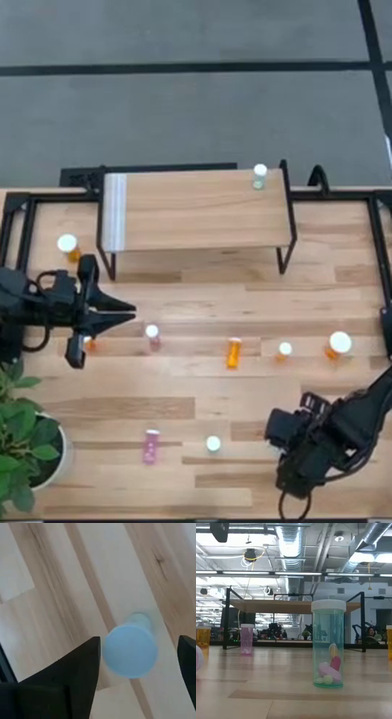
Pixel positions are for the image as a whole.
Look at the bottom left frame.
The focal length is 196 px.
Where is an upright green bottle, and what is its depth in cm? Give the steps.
Position in the image: (131, 649)
Edge pixels: (123, 623), (137, 678)
Span in pixels = sqrt((137 - 123)^2 + (678 - 623)^2) = 57 px
Physical span ≈ 2.8 cm
Distance from the camera = focal length * physical span / span in pixels = 196 * 2.8 / 57 = 9.6 cm
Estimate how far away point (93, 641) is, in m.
0.10
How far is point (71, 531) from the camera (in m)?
0.15
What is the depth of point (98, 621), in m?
0.16
